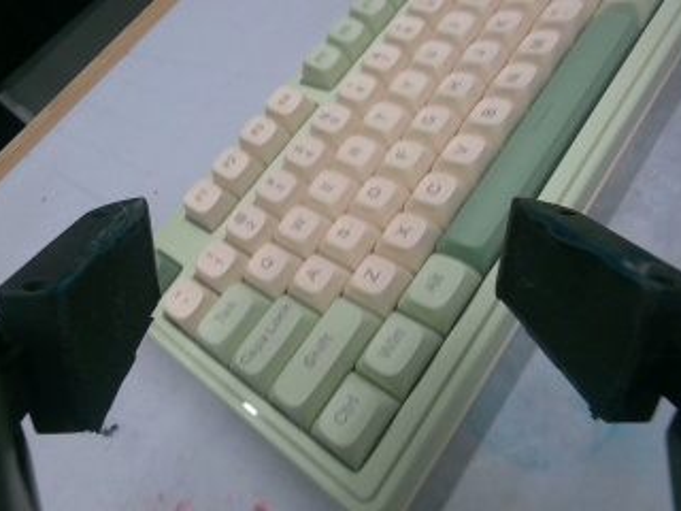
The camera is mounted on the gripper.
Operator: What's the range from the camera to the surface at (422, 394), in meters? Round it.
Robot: approx. 0.14 meters
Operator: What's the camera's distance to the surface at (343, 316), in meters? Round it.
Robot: approx. 0.15 meters
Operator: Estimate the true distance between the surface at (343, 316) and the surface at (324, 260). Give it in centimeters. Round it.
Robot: approx. 2 centimeters
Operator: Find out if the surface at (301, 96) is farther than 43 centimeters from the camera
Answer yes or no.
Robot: no
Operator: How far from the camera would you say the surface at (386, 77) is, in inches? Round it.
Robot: approx. 8 inches
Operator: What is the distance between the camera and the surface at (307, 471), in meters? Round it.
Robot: approx. 0.13 meters
